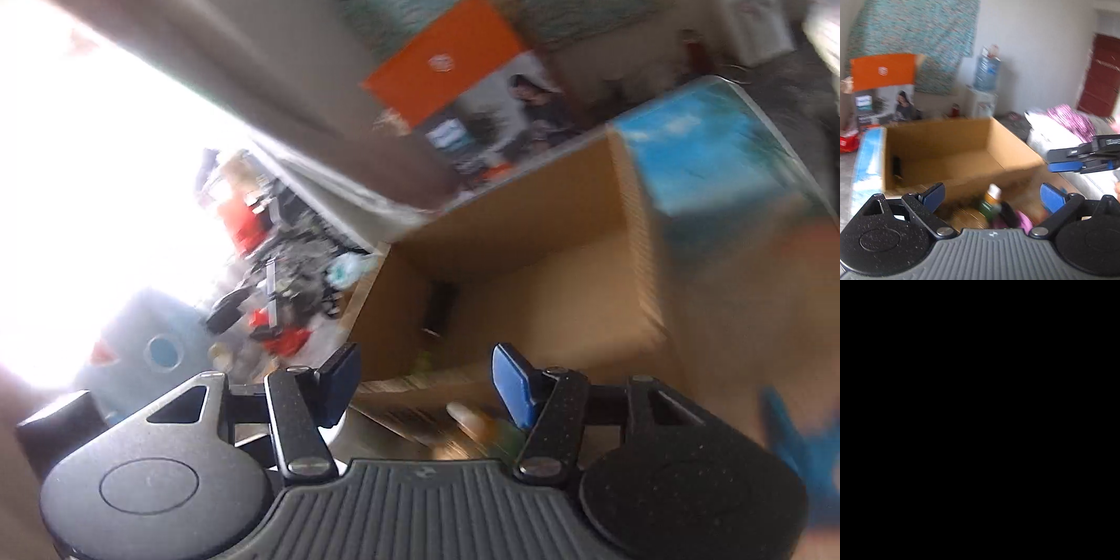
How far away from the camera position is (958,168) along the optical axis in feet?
1.410

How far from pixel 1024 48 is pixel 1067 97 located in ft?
4.433

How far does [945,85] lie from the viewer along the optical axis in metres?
1.728

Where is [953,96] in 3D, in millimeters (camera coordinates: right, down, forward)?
(-319, -506, 1829)

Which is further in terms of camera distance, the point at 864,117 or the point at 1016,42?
the point at 1016,42

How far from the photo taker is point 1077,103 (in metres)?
2.725

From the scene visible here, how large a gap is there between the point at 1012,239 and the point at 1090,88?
3.302 m

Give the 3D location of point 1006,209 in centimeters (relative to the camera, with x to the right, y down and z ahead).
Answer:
(5.1, 13.8, 29.6)

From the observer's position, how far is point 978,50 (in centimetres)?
165.8

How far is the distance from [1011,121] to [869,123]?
66.03 inches

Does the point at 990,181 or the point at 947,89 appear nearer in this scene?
the point at 990,181

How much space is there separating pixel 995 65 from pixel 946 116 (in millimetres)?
799

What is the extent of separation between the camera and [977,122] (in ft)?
1.557

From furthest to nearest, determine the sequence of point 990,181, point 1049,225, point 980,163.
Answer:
point 980,163, point 990,181, point 1049,225

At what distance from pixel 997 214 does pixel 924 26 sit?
69.36 inches

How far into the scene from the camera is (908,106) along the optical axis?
1061 millimetres

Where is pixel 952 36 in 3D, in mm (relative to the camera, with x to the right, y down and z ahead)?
(-318, -1115, 1465)

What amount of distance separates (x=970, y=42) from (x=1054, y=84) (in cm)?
151.0

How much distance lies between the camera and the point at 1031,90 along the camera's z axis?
86.93 inches

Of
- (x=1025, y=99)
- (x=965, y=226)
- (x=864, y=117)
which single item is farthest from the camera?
(x=1025, y=99)

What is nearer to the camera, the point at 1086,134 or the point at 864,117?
the point at 1086,134

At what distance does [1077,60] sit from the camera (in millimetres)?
2248

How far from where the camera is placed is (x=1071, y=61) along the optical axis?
2.207m
